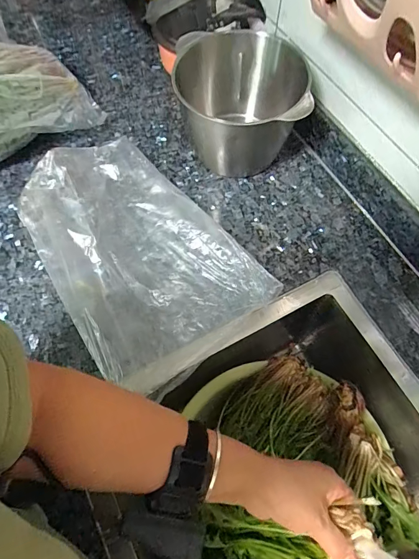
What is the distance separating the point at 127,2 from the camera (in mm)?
755

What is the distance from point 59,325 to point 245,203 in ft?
1.063

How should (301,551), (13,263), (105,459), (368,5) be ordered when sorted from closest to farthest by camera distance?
1. (105,459)
2. (301,551)
3. (368,5)
4. (13,263)

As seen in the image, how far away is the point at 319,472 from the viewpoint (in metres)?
0.325

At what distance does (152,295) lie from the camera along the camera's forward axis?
472 millimetres

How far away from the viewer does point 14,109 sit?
0.546 meters

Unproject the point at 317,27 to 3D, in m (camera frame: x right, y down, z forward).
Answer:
(0.169, -0.394, 0.552)

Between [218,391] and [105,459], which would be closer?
[105,459]

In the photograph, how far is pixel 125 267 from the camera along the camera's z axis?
49.7cm

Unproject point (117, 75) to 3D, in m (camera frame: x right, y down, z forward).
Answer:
(-0.175, -0.386, 0.670)

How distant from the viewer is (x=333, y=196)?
0.556 meters

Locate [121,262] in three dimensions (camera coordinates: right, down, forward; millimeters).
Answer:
(-124, -24, 500)

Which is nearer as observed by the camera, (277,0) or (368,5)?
(368,5)

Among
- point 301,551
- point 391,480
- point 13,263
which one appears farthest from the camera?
point 13,263

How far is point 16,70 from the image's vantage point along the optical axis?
0.567 m

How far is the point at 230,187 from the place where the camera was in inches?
22.17

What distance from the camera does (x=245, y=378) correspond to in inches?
21.44

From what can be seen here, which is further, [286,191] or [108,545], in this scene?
[286,191]

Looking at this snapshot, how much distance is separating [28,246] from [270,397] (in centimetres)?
41.6

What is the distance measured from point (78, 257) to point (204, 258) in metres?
0.179

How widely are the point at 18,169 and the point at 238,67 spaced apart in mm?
392

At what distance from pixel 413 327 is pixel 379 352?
0.055 m

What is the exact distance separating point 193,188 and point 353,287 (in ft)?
0.937
